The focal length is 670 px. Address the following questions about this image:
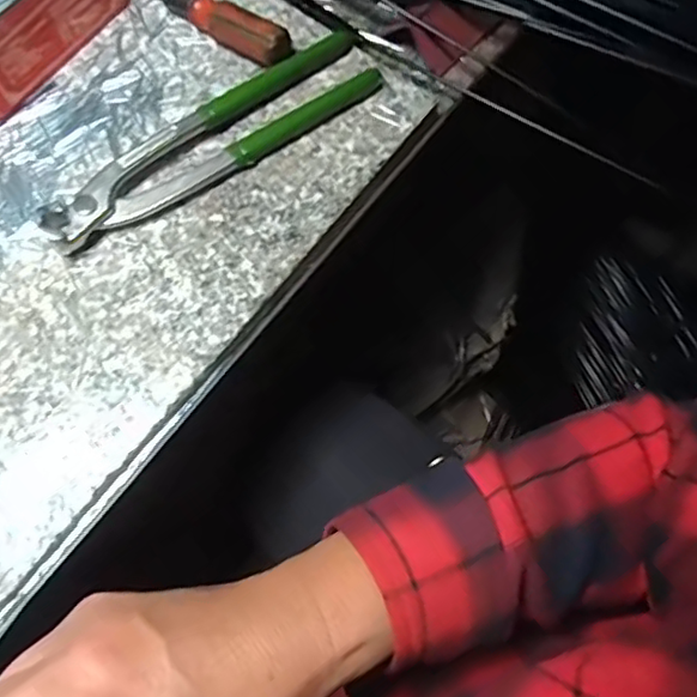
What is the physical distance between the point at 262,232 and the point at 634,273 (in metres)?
0.883

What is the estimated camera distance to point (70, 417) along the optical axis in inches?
12.47

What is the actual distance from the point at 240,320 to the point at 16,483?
0.425ft

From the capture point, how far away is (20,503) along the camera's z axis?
11.91 inches

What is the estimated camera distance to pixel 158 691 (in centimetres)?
19.9

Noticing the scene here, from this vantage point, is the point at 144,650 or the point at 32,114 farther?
the point at 32,114

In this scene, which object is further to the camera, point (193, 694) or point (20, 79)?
point (20, 79)

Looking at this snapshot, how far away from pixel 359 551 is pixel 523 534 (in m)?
0.066

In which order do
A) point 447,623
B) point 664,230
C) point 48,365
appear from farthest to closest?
point 664,230
point 48,365
point 447,623

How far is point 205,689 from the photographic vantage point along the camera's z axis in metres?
0.203

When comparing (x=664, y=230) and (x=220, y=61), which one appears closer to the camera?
(x=220, y=61)

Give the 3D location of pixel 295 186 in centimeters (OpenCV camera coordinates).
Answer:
(-2.9, -8.8, 36.5)

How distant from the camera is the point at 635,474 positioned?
0.281m

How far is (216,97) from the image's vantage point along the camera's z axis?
1.224ft

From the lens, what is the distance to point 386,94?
0.389 meters

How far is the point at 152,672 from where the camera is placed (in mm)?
202

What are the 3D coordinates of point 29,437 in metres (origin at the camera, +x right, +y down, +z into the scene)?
(-0.151, 0.042, 0.313)

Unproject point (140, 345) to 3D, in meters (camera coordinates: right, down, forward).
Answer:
(-0.103, -0.001, 0.332)

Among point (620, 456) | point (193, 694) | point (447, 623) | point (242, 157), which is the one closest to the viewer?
point (193, 694)

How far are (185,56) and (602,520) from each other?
1.096 ft

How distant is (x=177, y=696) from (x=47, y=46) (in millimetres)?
338

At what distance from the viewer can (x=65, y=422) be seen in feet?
1.036

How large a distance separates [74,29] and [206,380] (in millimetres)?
216
